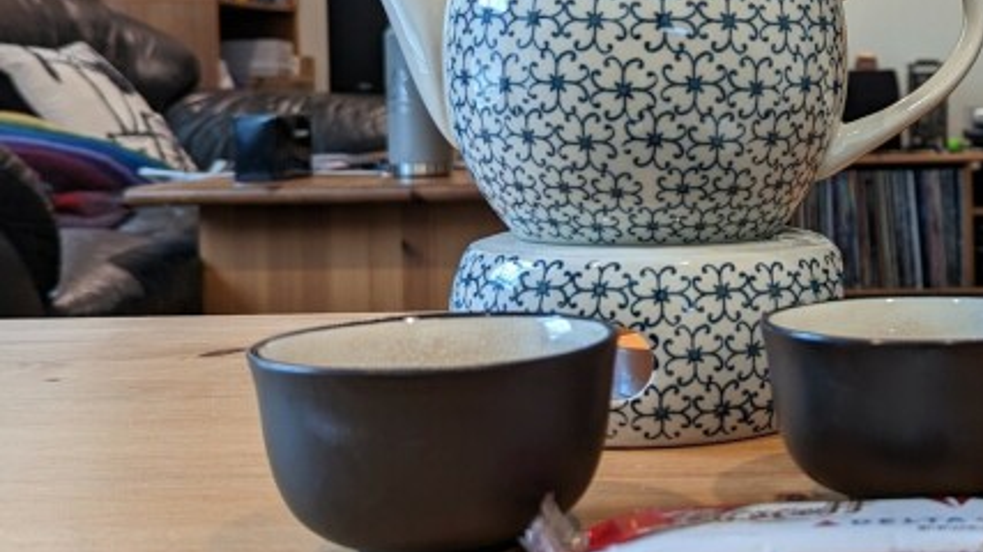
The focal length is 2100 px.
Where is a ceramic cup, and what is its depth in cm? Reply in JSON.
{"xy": [431, 428], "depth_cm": 53.8}
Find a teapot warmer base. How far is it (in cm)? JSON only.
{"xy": [668, 318], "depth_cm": 67.7}
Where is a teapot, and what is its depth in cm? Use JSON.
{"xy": [643, 31], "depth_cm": 67.8}
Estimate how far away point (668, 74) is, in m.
0.679
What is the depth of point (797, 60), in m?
0.701
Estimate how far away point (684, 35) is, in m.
0.680
